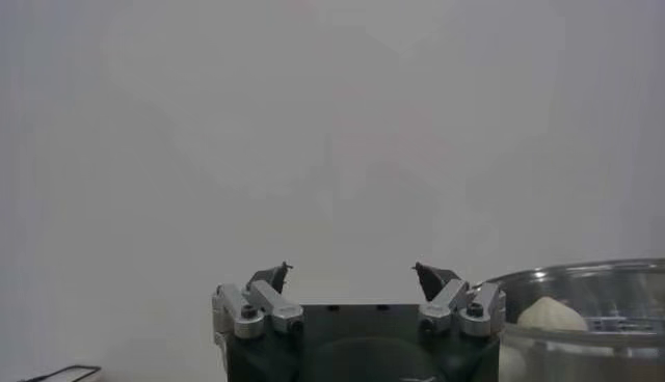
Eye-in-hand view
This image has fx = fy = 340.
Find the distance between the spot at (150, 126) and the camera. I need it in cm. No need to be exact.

about 66 centimetres

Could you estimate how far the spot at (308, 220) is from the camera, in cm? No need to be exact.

about 67 centimetres

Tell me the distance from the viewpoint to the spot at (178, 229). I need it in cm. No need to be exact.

about 66 centimetres

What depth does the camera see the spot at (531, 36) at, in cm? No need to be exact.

about 70 centimetres

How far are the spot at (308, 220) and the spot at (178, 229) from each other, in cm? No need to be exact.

about 25 centimetres

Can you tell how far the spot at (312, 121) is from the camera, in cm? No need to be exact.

about 67 centimetres

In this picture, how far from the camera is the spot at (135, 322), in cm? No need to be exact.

about 66 centimetres

